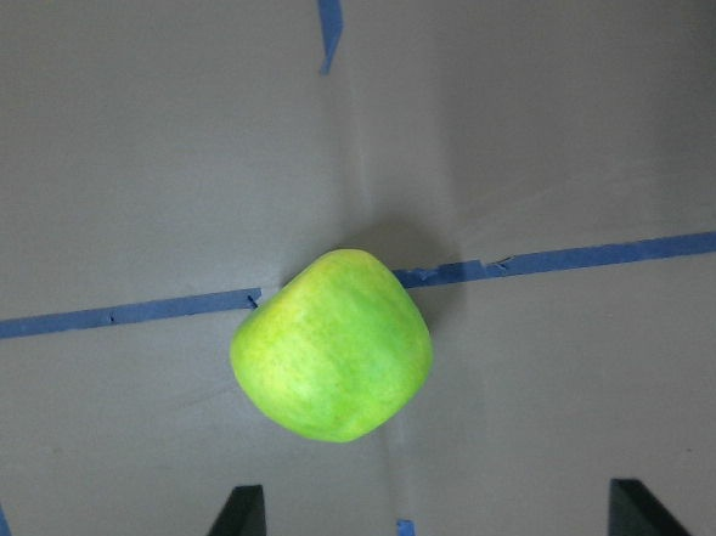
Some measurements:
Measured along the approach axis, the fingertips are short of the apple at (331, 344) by 0.064m.
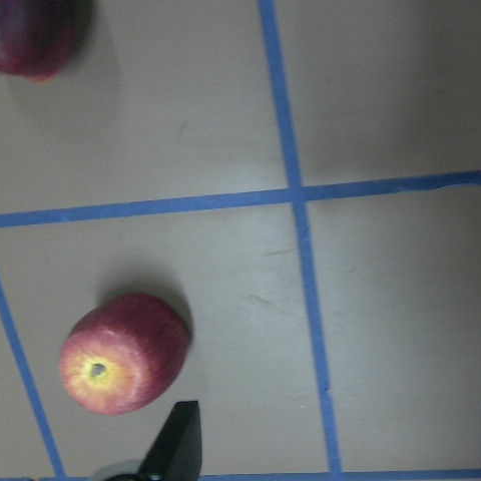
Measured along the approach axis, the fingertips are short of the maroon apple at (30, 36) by 0.103m.
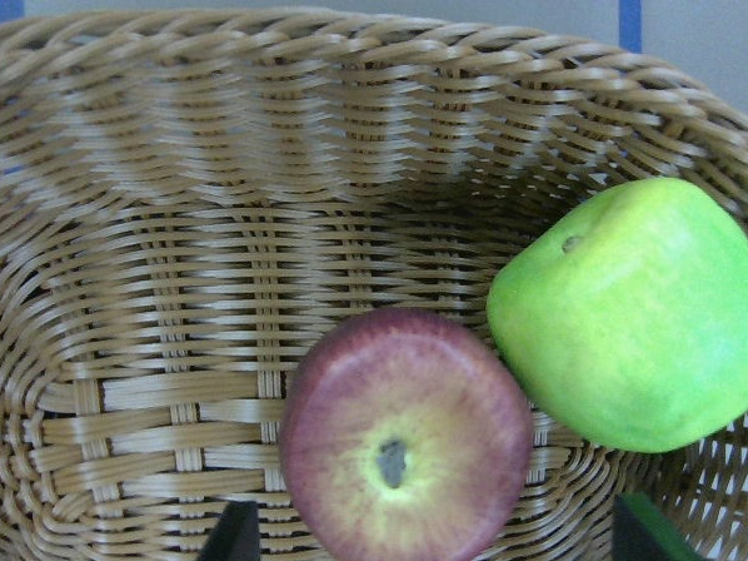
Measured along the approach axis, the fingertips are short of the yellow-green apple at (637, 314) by 0.008m.
